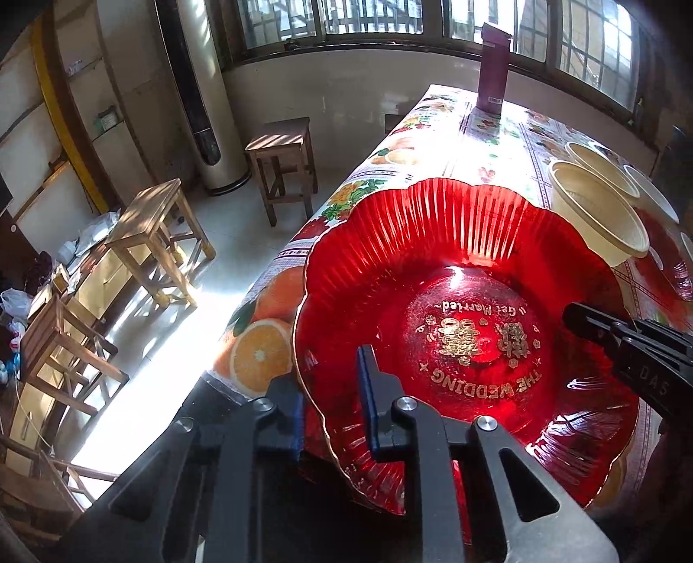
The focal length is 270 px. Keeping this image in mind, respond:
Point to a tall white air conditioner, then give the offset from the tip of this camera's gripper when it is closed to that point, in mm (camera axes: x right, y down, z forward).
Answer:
(203, 86), offset (-768, -1209, 994)

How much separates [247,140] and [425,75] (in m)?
1.342

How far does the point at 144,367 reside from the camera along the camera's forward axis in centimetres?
95.4

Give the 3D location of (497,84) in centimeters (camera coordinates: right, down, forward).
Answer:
(35.5, -43.2, 37.3)

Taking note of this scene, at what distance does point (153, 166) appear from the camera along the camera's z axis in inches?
53.55

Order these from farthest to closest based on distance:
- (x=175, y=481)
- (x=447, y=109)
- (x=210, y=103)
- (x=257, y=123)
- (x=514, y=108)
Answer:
1. (x=257, y=123)
2. (x=210, y=103)
3. (x=514, y=108)
4. (x=447, y=109)
5. (x=175, y=481)

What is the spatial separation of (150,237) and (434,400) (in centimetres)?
101.7

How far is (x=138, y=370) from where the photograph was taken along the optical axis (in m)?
0.943

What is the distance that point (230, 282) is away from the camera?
1.204 meters

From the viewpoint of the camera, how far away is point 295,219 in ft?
4.678

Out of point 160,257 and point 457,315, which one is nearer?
point 457,315

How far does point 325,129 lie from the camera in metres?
1.475

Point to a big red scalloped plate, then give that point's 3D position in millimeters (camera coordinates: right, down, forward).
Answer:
[433, 268], at (69, -11, 175)

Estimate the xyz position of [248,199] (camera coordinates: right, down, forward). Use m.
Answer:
(-0.542, -0.544, 1.604)

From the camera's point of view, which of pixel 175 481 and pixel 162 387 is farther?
pixel 162 387

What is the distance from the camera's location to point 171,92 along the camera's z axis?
113.5 cm

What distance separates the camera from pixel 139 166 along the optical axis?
124.6cm

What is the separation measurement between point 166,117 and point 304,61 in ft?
3.190

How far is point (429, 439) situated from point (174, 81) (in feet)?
6.137
